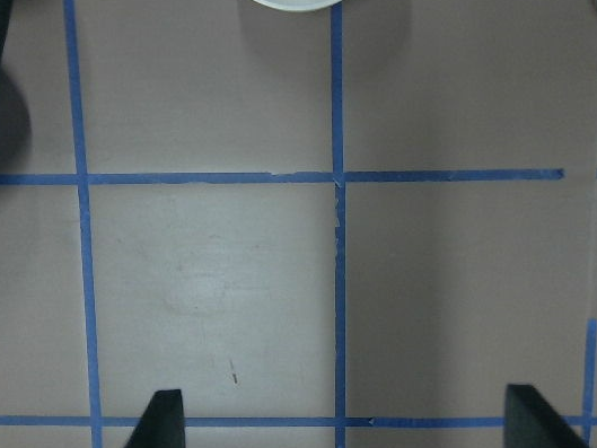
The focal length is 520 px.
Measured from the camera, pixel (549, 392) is 51.3 centimetres away.
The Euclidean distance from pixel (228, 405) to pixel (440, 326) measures 22.1 centimetres.
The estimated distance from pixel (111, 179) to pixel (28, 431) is 26.8 centimetres.
